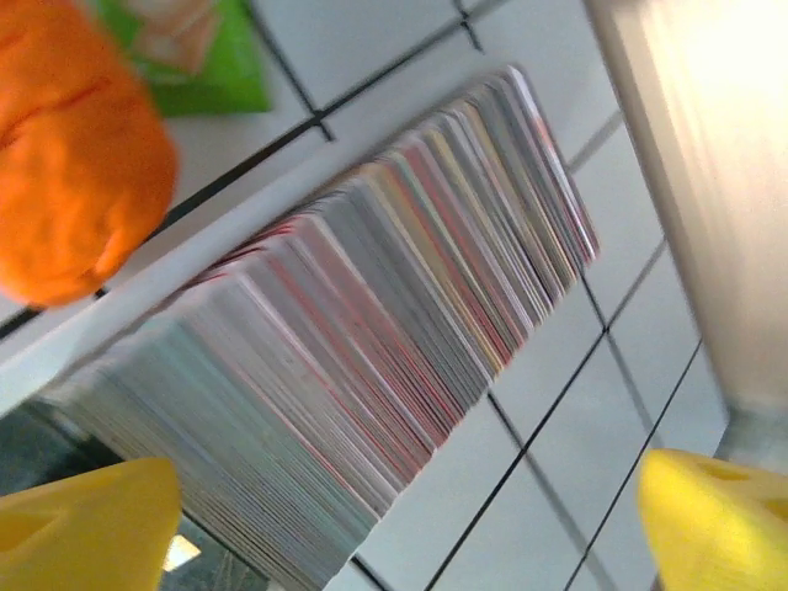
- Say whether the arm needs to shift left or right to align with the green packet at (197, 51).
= left
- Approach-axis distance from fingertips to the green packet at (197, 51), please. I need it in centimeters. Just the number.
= 10.0
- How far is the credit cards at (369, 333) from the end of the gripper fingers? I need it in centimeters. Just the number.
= 5.2
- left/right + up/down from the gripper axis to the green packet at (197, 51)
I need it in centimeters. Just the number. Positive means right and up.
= -6.3, 7.5
